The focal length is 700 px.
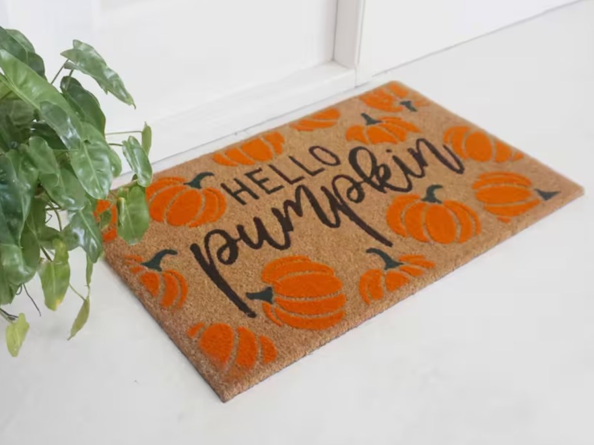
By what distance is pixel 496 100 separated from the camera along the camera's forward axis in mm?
1920

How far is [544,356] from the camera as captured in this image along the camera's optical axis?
1262 mm

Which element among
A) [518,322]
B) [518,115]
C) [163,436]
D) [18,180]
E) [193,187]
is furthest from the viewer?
[518,115]

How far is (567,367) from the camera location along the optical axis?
4.09ft

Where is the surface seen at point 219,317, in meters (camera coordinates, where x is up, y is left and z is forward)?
(-0.18, 0.14, 1.28)

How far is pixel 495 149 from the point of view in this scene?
1712 millimetres

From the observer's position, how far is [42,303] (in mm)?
1304

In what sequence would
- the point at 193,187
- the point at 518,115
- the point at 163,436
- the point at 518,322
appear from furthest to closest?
the point at 518,115
the point at 193,187
the point at 518,322
the point at 163,436

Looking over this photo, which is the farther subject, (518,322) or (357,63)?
(357,63)

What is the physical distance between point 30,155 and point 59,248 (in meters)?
0.19

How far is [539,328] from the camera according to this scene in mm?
1311

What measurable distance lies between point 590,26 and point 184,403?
188 cm

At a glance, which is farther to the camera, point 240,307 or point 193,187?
point 193,187

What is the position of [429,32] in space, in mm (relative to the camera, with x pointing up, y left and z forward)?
(559, -390, 2051)

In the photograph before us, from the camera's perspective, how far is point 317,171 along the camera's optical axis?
1616 millimetres

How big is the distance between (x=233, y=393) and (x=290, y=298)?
0.76 ft

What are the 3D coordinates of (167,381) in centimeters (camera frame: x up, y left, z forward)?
(-27, 22, 119)

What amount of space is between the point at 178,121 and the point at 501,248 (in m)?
0.80

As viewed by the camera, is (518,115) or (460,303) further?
(518,115)

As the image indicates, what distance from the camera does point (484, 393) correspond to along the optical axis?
3.93 feet

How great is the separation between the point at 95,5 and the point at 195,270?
59cm

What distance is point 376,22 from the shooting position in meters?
1.87

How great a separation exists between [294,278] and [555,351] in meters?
0.50
